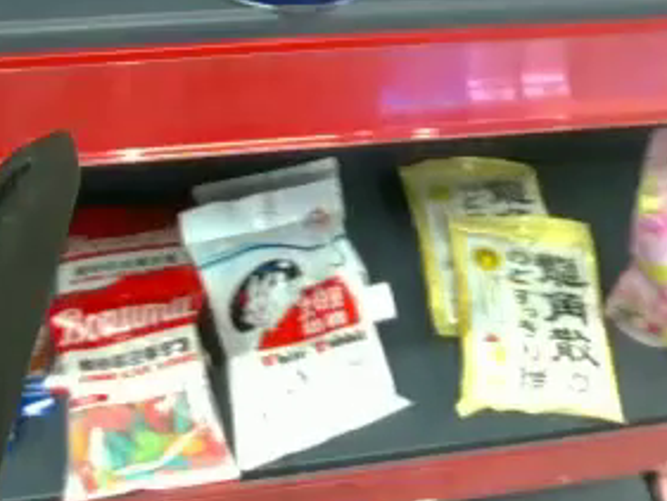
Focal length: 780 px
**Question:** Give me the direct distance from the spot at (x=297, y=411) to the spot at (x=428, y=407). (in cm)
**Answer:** 10.6 centimetres.

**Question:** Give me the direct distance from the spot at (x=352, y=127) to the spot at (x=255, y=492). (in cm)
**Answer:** 40.1 centimetres.

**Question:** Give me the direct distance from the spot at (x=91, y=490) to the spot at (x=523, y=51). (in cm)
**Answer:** 46.3 centimetres.

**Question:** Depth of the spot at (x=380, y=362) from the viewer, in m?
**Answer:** 0.643 metres.

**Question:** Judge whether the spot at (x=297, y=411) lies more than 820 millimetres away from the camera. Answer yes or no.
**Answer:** No.

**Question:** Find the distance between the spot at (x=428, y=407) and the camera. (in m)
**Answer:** 0.646 metres.

